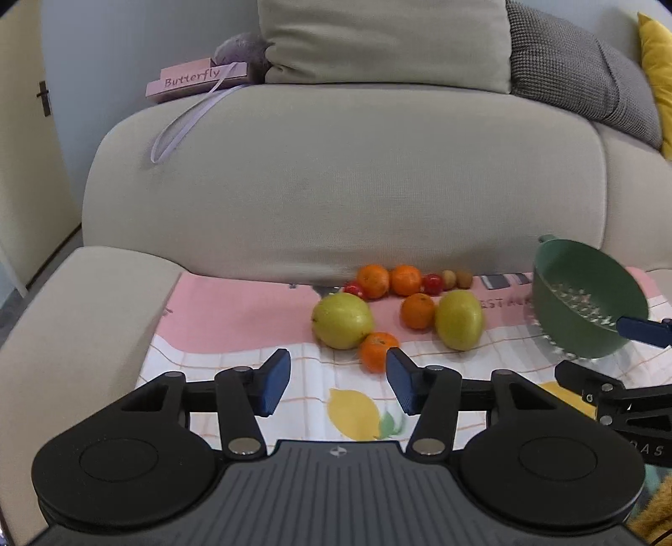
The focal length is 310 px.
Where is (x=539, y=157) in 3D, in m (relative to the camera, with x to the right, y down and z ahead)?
(0.327, -0.197, 0.417)

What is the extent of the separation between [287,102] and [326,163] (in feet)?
0.36

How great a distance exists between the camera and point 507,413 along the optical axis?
2.63 inches

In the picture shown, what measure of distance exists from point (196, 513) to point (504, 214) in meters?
0.51

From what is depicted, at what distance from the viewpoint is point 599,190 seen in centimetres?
44.4

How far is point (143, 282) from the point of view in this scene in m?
0.37

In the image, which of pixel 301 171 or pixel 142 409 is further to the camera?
pixel 301 171

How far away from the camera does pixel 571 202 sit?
1.452 ft

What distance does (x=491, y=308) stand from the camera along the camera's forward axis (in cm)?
38.5

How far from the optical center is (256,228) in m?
0.42

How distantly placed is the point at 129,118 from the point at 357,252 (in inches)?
17.41

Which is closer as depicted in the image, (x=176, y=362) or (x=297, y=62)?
(x=176, y=362)

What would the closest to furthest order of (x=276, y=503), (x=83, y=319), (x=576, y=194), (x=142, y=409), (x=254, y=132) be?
(x=276, y=503)
(x=142, y=409)
(x=83, y=319)
(x=254, y=132)
(x=576, y=194)

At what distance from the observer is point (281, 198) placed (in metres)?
0.41

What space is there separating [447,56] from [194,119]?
0.39m

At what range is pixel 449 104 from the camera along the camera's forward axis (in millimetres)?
395

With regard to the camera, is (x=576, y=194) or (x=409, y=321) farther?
(x=576, y=194)

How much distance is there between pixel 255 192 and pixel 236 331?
186 mm

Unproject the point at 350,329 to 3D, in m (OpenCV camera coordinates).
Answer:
(0.008, 0.056, 0.323)

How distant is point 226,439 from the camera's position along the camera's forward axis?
0.199 feet

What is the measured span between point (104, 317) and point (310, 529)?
1.276ft

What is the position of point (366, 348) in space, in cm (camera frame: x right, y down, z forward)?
(2.5, 7.5, 31.7)

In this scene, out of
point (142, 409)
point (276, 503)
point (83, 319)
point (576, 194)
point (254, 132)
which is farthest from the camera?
point (576, 194)
